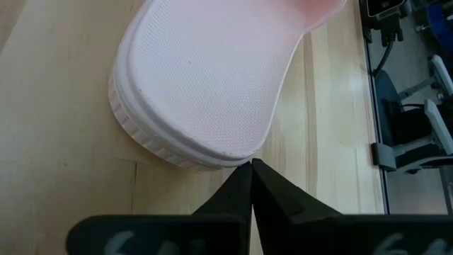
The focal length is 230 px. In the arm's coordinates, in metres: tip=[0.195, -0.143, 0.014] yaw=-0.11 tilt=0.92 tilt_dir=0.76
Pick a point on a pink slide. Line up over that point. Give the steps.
Pink slide: pixel (209, 78)
Spot straight below the gripper: (216, 174)
Offset right in the image ≈ -0.023 m
Offset up in the image ≈ 0.042 m
Image right, in the arm's axes = (cos(yaw), sin(yaw)) = (cos(-0.11), sin(-0.11)) = (0.994, -0.110)
Image up, in the arm's axes = (-sin(yaw), cos(yaw)) = (0.110, 0.994)
Move = offset right × image right + offset up × image up = -0.023 × (0.994, -0.110) + 0.042 × (0.110, 0.994) = (-0.018, 0.044) m
New position = tip + move = (0.195, -0.143) + (-0.018, 0.044) = (0.177, -0.099) m
Length of the move = √((-0.018)² + 0.044²) = 0.048 m
Lined up before moving (within 0.02 m)? 0.048 ≥ 0.02, so no
